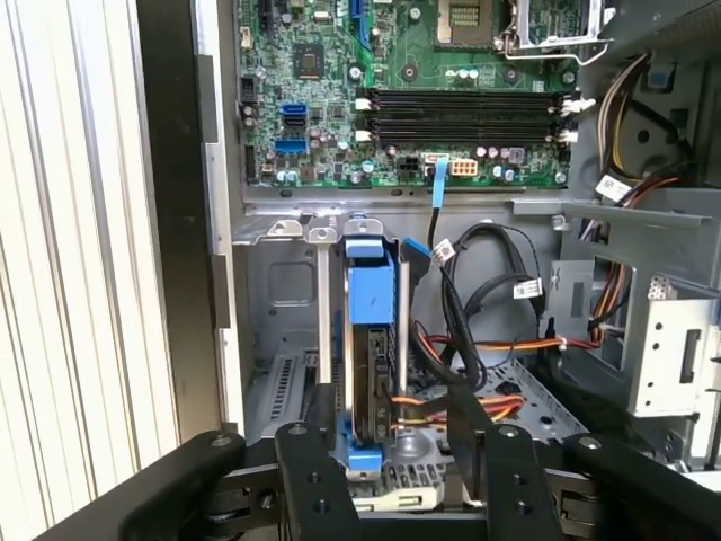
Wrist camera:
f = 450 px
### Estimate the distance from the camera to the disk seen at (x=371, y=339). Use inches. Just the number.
8.5

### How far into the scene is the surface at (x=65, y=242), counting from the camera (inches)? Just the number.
13.6

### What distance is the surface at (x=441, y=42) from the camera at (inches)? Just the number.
12.4

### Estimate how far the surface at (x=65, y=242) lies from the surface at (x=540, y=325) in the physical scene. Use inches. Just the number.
14.5

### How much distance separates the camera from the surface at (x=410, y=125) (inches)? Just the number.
12.7

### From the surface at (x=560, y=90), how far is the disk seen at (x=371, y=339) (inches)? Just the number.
9.8

